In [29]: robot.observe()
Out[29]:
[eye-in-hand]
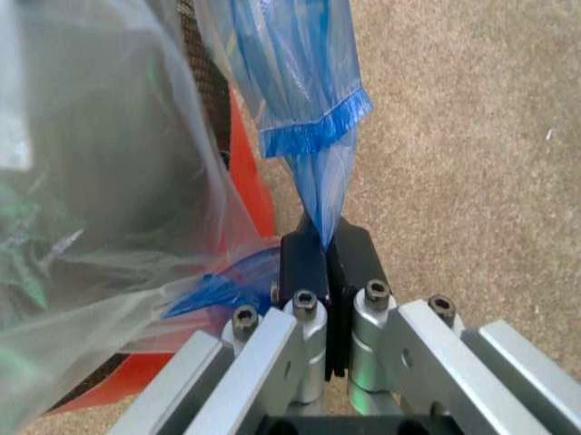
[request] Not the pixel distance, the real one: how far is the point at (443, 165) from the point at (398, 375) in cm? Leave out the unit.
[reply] 25.7
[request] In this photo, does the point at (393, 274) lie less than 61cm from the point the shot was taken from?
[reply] yes
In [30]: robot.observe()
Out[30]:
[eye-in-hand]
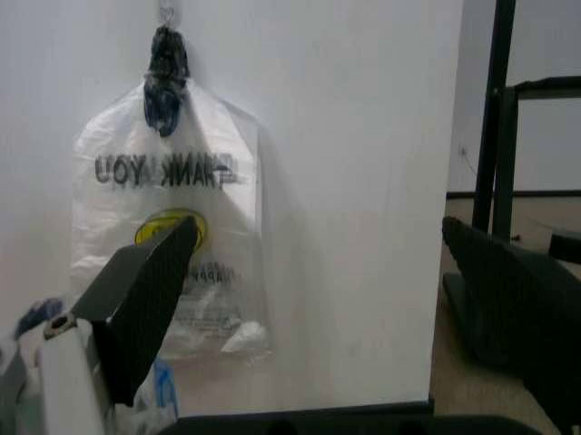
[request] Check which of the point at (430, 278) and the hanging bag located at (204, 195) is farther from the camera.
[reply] point at (430, 278)
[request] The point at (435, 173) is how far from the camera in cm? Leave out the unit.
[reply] 56.5
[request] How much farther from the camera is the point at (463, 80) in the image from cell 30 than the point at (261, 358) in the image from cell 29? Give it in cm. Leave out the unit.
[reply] 218.7
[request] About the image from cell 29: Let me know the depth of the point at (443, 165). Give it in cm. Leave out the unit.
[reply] 29.3
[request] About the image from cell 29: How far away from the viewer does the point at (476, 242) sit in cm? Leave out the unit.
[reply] 26.7
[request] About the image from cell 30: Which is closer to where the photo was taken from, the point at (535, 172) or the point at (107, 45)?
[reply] point at (107, 45)
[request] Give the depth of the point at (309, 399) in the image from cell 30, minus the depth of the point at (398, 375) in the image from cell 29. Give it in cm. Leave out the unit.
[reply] 54.2
